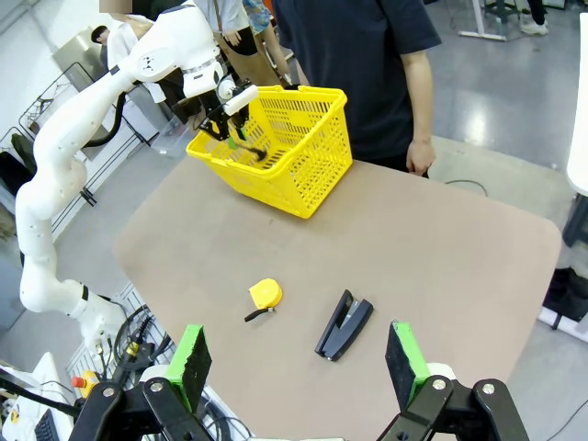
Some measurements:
What depth does the camera see pixel column 327, row 399 at in m? Digits only.

0.486

From the camera, how far is pixel column 371, row 319 in m? Digits only.

0.541

Distance between pixel column 224, row 49 and pixel column 371, row 319 please
I need it in m. Digits only.

2.080

Could you estimate how far pixel column 28, row 333 is from the camera in m? Digits only.

2.778

Of the two, pixel column 219, row 133 and pixel column 224, row 49, which one is farther back?

pixel column 224, row 49

distance pixel column 367, row 404 and pixel column 28, row 333
I need it in m. Digits only.

4.024

How far into the scene is pixel column 367, row 404, counting from the camera in m? Digits only.

0.455

Pixel column 270, row 147: less than 2 m from camera?

yes

